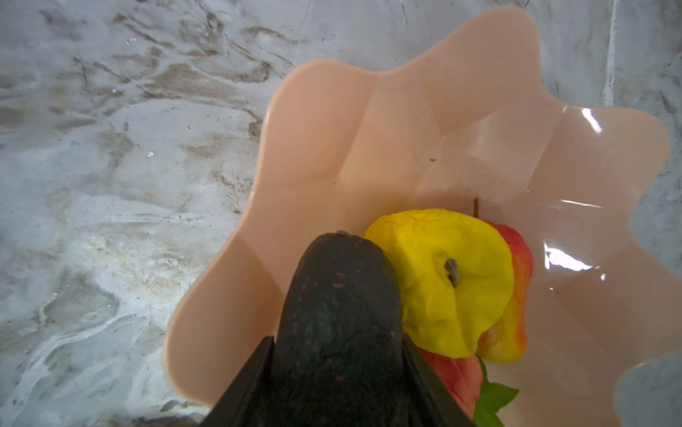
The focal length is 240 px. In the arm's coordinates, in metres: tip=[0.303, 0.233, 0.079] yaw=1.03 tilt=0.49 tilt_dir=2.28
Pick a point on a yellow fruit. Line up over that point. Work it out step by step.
Yellow fruit: pixel (450, 281)
Spot straight below the gripper: (333, 347)
Error right in the picture ≈ 0.050 m
Error up in the picture ≈ 0.022 m
Picture right, in the arm's axes = (cos(yaw), sin(yaw)) = (cos(1.03), sin(1.03)) = (0.515, 0.857)
Picture up, in the arm's axes = (-sin(yaw), cos(yaw)) = (-0.857, 0.515)
Move = error right × picture right + error up × picture up = 0.050 × (0.515, 0.857) + 0.022 × (-0.857, 0.515) = (0.007, 0.054) m
New position = tip + move = (0.303, 0.233) + (0.007, 0.054) = (0.310, 0.287) m
Distance to move = √(0.007² + 0.054²) = 0.054 m
Lined up already (within 0.02 m)? 0.054 ≥ 0.02, so no
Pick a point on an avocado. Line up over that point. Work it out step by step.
Avocado: pixel (339, 288)
Spot straight below the gripper: (333, 347)
Error right in the picture ≈ -0.001 m
Error up in the picture ≈ 0.027 m
Picture right, in the arm's axes = (cos(yaw), sin(yaw)) = (cos(1.03), sin(1.03)) = (0.515, 0.857)
Picture up, in the arm's axes = (-sin(yaw), cos(yaw)) = (-0.857, 0.515)
Move = error right × picture right + error up × picture up = -0.001 × (0.515, 0.857) + 0.027 × (-0.857, 0.515) = (-0.024, 0.013) m
New position = tip + move = (0.303, 0.233) + (-0.024, 0.013) = (0.279, 0.246) m
Distance to move = √((-0.024)² + 0.013²) = 0.027 m
Lined up already (within 0.02 m)? 0.027 ≥ 0.02, so no
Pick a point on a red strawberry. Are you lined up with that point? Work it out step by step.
Red strawberry: pixel (457, 373)
Spot straight below the gripper: (333, 347)
Error right in the picture ≈ 0.061 m
Error up in the picture ≈ -0.023 m
Picture right, in the arm's axes = (cos(yaw), sin(yaw)) = (cos(1.03), sin(1.03)) = (0.515, 0.857)
Picture up, in the arm's axes = (-sin(yaw), cos(yaw)) = (-0.857, 0.515)
Move = error right × picture right + error up × picture up = 0.061 × (0.515, 0.857) + (-0.023) × (-0.857, 0.515) = (0.051, 0.040) m
New position = tip + move = (0.303, 0.233) + (0.051, 0.040) = (0.354, 0.273) m
Distance to move = √(0.051² + 0.040²) = 0.065 m
Lined up (within 0.02 m)? 0.065 ≥ 0.02, so no
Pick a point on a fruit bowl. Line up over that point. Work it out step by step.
Fruit bowl: pixel (368, 122)
Spot straight below the gripper: (333, 347)
Error right in the picture ≈ 0.020 m
Error up in the picture ≈ 0.089 m
Picture right, in the arm's axes = (cos(yaw), sin(yaw)) = (cos(1.03), sin(1.03)) = (0.515, 0.857)
Picture up, in the arm's axes = (-sin(yaw), cos(yaw)) = (-0.857, 0.515)
Move = error right × picture right + error up × picture up = 0.020 × (0.515, 0.857) + 0.089 × (-0.857, 0.515) = (-0.066, 0.063) m
New position = tip + move = (0.303, 0.233) + (-0.066, 0.063) = (0.237, 0.296) m
Distance to move = √((-0.066)² + 0.063²) = 0.091 m
Lined up already (within 0.02 m)? 0.091 ≥ 0.02, so no
